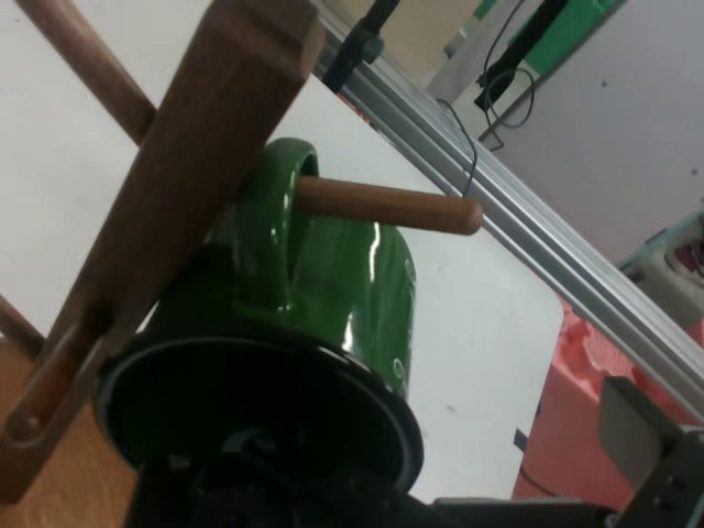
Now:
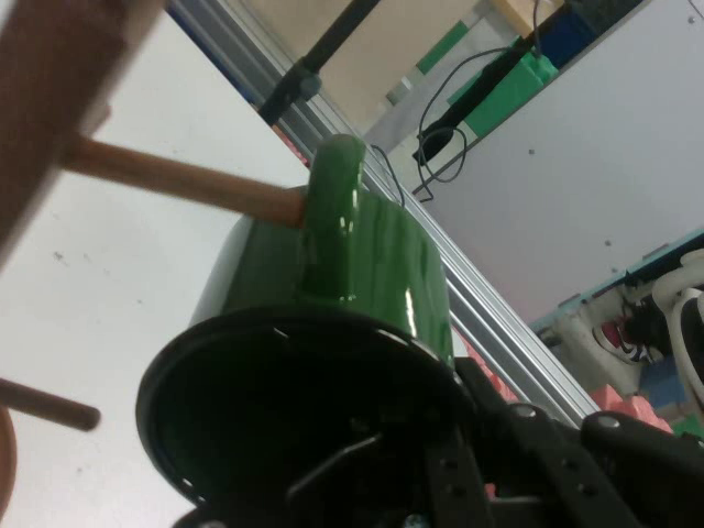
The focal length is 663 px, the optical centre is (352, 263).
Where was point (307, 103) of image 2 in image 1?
[369, 66]
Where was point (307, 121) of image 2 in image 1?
[369, 83]
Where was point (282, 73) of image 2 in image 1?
[341, 39]
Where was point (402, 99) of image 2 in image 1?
[459, 49]
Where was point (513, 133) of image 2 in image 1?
[582, 68]
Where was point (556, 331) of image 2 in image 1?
[637, 266]
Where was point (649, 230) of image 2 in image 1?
out of view
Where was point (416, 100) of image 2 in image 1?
[475, 47]
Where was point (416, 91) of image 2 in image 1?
[473, 38]
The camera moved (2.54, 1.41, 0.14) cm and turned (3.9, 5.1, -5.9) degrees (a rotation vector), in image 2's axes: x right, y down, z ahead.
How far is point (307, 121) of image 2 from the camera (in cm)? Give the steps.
Same point in image 1: (369, 83)
Lens distortion: small
Without the rotation = (369, 83) rotated by (-3.9, -5.1, 5.9) degrees = (326, 130)
Parallax in x = 326 - 307 = 19 px
Pixels from centre = 326 - 352 = -26 px
Depth = (focal length * move right - pixels from centre * move ahead) / parallax = (663 * 2.54 - (-26) * 0.14) / 19 = (1684.02 - (-3.64)) / 19 = 1687.66 / 19 = 88.8 cm
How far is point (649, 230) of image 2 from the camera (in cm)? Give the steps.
Same point in image 1: out of view, so can't triangulate
Estimated depth ~ 101.7 cm
